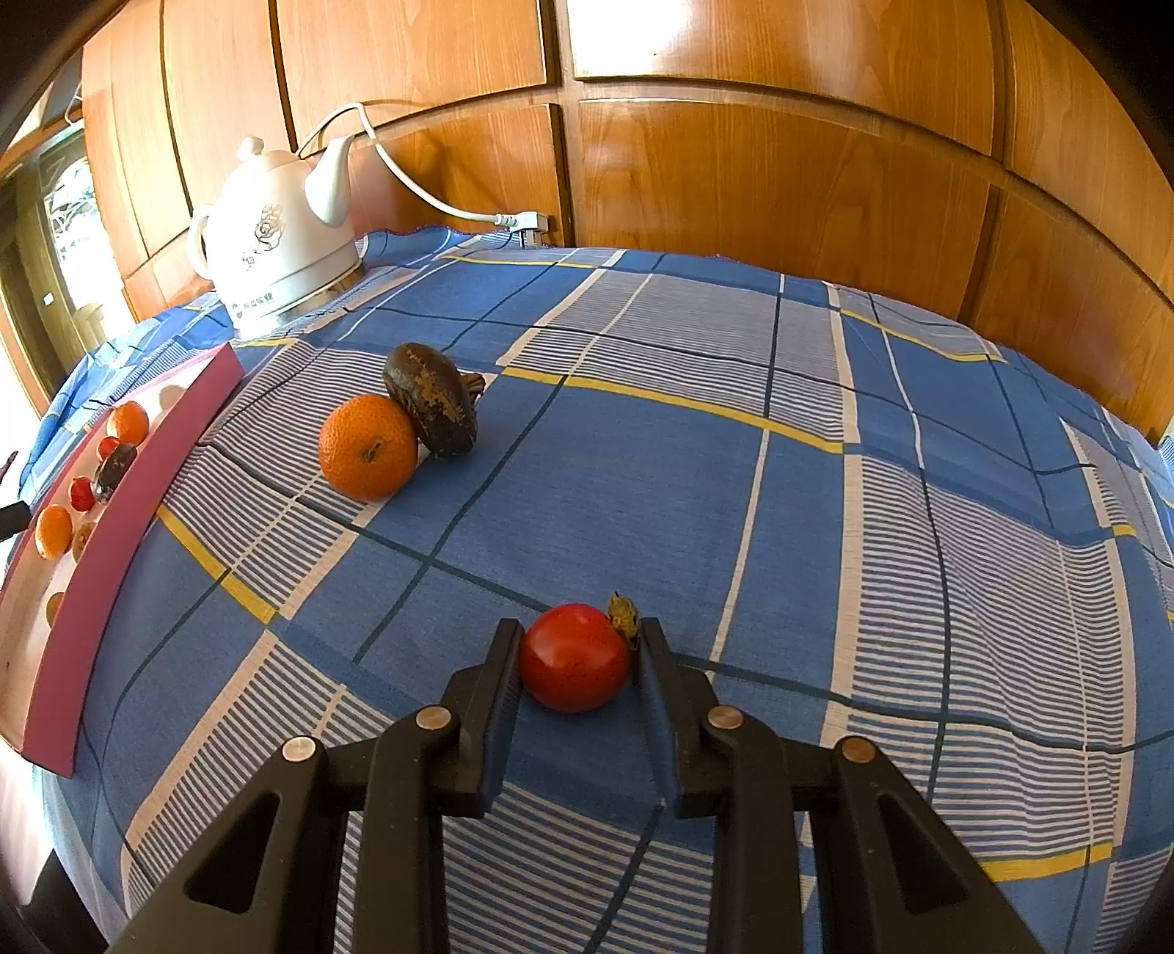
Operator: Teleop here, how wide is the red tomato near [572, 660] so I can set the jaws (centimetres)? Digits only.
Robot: 2.5
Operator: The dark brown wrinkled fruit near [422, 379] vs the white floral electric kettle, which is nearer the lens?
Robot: dark brown wrinkled fruit
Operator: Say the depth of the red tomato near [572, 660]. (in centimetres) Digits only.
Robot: 10.0
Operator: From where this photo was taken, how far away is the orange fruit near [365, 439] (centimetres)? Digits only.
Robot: 14.2
